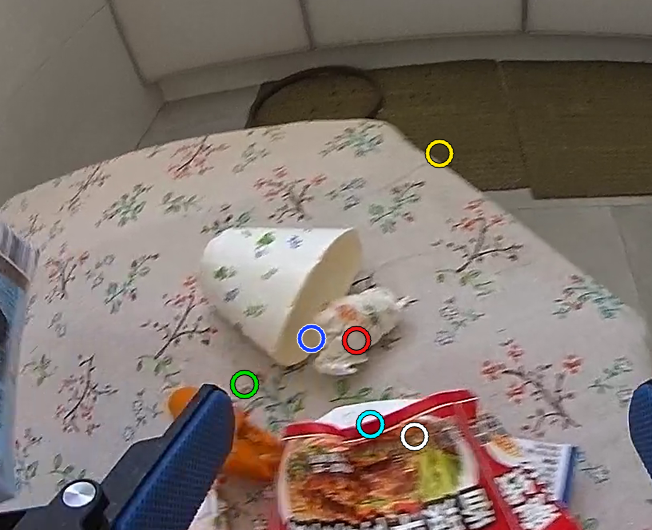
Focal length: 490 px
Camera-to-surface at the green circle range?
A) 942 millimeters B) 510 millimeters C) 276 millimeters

C) 276 millimeters

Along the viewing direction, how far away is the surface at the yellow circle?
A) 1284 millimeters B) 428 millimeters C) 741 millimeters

C) 741 millimeters

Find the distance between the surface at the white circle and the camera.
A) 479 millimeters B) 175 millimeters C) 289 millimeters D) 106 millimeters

B) 175 millimeters

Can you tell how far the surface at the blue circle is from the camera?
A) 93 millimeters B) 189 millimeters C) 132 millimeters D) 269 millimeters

D) 269 millimeters

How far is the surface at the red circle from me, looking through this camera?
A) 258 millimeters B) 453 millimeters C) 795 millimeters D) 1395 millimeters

A) 258 millimeters

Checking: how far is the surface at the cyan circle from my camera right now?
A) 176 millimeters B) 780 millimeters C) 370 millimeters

A) 176 millimeters

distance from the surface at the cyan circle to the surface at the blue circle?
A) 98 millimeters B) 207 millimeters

A) 98 millimeters

